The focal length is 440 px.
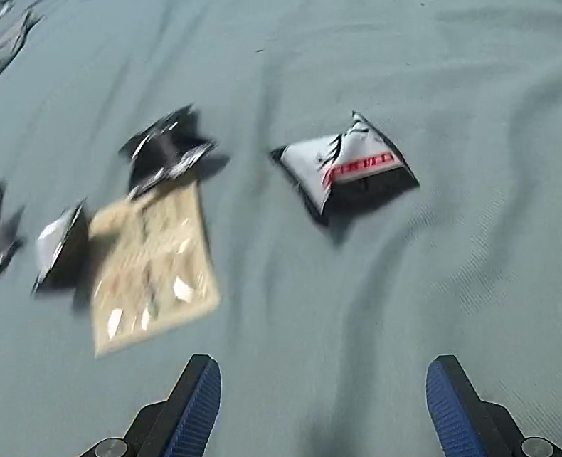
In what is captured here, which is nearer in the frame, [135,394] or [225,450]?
[225,450]

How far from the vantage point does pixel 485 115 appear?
20.8 cm

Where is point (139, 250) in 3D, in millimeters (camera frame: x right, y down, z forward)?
(-77, 11, 230)

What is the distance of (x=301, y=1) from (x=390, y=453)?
0.315 meters

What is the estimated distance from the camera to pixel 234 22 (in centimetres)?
32.7

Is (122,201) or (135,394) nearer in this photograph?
(135,394)

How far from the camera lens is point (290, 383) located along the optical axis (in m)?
0.171

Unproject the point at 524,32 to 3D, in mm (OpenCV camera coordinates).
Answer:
(153, -130, 232)

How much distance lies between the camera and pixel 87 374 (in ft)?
0.668

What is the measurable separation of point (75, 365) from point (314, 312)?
132 mm

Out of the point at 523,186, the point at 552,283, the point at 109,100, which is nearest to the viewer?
the point at 552,283

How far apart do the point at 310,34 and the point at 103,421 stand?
27.1 centimetres

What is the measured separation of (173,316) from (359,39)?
0.206 m

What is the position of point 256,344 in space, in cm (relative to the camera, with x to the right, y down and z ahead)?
(-1.1, 4.9, 18.4)

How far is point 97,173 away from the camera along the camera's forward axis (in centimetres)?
27.9

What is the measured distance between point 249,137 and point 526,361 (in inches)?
7.26

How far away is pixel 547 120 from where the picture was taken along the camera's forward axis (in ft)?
0.639

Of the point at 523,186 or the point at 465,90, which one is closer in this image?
the point at 523,186

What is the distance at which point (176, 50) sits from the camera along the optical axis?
0.330 m

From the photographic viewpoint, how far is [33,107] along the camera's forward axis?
376 mm

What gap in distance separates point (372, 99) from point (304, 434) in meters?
0.177

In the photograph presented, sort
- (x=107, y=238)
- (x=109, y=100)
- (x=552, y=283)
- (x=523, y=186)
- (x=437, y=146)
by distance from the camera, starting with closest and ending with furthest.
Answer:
(x=552, y=283)
(x=523, y=186)
(x=437, y=146)
(x=107, y=238)
(x=109, y=100)

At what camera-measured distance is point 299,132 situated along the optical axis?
239 millimetres
